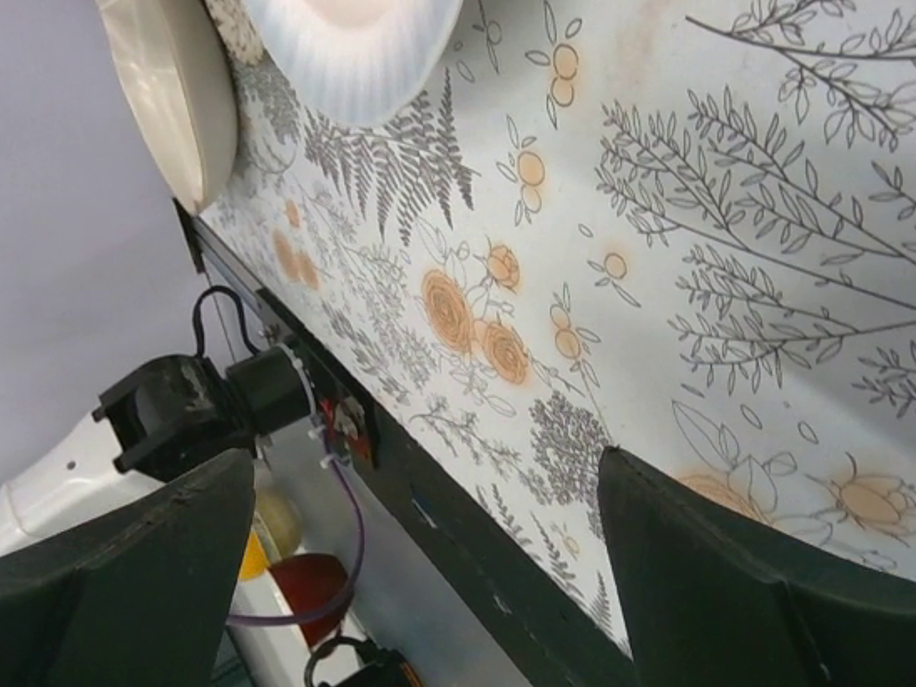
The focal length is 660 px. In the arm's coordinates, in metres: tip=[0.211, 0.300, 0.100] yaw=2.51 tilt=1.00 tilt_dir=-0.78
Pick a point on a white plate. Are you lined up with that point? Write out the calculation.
White plate: at (358, 37)
Where the gripper would land, going straight down: (684, 334)
Offset right in the picture ≈ -0.119 m
Offset up in the picture ≈ 0.054 m
Picture right, in the arm's axes = (cos(yaw), sin(yaw)) = (cos(2.51), sin(2.51)) = (-0.807, 0.590)
Picture up, in the arm's axes = (-sin(yaw), cos(yaw)) = (-0.590, -0.807)
Move = offset right * picture right + offset up * picture up = -0.119 * (-0.807, 0.590) + 0.054 * (-0.590, -0.807) = (0.064, -0.114) m
New position = tip + move = (0.211, 0.300) + (0.064, -0.114) = (0.275, 0.186) m
Length of the move = sqrt(0.064^2 + (-0.114)^2) = 0.131 m
Lined up (within 0.02 m)? 0.131 >= 0.02, so no
